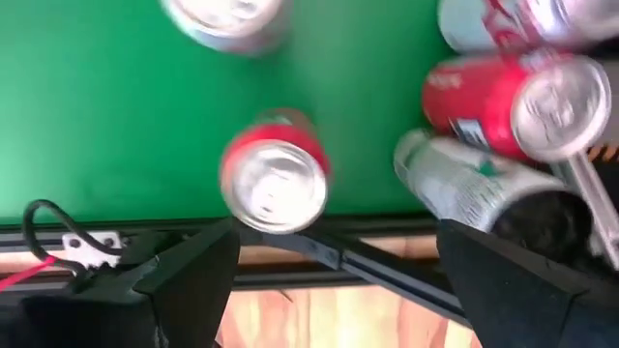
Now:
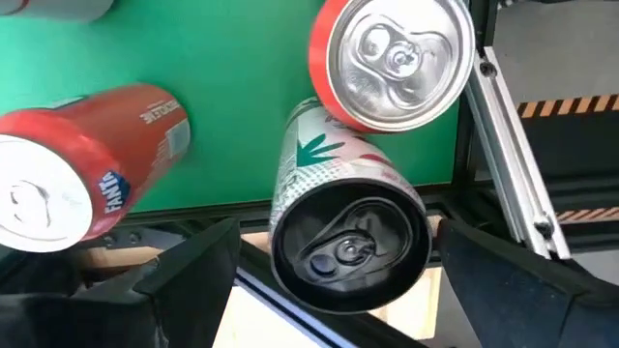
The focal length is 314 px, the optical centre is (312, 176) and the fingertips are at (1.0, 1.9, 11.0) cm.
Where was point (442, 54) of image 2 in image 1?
[579, 112]
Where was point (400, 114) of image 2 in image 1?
[547, 148]
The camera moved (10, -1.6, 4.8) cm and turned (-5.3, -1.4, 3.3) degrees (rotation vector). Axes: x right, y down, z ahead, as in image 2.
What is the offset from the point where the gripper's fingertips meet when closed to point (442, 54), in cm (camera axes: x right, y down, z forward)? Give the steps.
Same point in image 1: (579, 112)
Lens distortion: small
Corrected for the turn = (579, 112) rotated by (5.3, 1.4, -3.3) degrees = (595, 63)
Disparity in x = 595 − 442 = 153 px
Pixels from centre = 595 − 312 = 283 px
Depth = (focal length × move right − pixels from centre × move ahead) / disparity = (314 × 10 − 283 × 4.8) / 153 = (3140 − 1358.4) / 153 = 1781.6 / 153 = 11.6 cm
Right of the camera = (x − centre x) × depth / focal length = (442 − 312) × 11.6 / 314 = 4.8 cm
Down from the camera = (y − centre y) × depth / focal length = (54 − 176) × 11.6 / 314 = -4.5 cm
Offset = (right, down, depth) − fingertips = (4.8, -4.5, 11.6) − (1.0, 1.9, 11.0) = (3.8, -6.4, 0.6) cm
Between the fingers? no
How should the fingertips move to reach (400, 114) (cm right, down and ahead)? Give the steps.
Same point in image 1: (547, 148)
Lens distortion: small
Corrected for the turn = (547, 148) rotated by (5.3, 1.4, -3.3) degrees = (560, 103)
Disparity in x = 560 − 400 = 160 px
Pixels from centre = 560 − 312 = 248 px
Depth = (focal length × move right − pixels from centre × move ahead) / disparity = (314 × 10 − 248 × 4.8) / 160 = (3140 − 1190.4) / 160 = 1949.6 / 160 = 12.2 cm
Right of the camera = (x − centre x) × depth / focal length = (400 − 312) × 12.2 / 314 = 3.4 cm
Down from the camera = (y − centre y) × depth / focal length = (114 − 176) × 12.2 / 314 = -2.4 cm
Offset = (right, down, depth) − fingertips = (3.4, -2.4, 12.2) − (1.0, 1.9, 11.0) = (2.4, -4.3, 1.2) cm
Between the fingers? no
